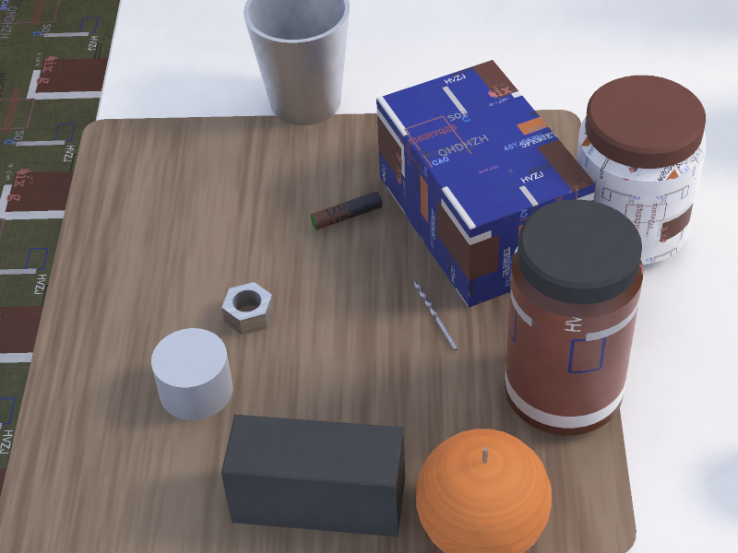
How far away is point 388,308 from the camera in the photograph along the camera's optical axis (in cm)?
79.1

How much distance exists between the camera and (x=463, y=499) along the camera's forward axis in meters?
0.64

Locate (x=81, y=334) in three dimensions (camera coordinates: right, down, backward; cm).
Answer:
(-16.6, 3.3, -78.7)

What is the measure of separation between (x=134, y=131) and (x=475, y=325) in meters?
0.28

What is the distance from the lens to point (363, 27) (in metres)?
0.97

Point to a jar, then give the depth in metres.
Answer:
(646, 157), 0.737 metres

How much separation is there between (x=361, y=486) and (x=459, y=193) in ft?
0.61

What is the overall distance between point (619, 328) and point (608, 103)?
0.512ft

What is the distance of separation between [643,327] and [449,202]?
13.4cm

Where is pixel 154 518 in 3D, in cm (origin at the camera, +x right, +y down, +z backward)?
(-11.0, 12.5, -70.2)

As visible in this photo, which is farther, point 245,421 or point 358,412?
point 358,412

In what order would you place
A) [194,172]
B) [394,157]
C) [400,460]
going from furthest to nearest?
1. [194,172]
2. [394,157]
3. [400,460]

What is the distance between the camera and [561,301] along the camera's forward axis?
2.128ft

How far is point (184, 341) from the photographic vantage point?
0.74 meters

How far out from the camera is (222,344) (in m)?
0.74

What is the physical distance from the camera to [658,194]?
755 mm

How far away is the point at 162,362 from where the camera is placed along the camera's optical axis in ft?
2.40

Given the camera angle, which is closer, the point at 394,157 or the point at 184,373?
the point at 184,373
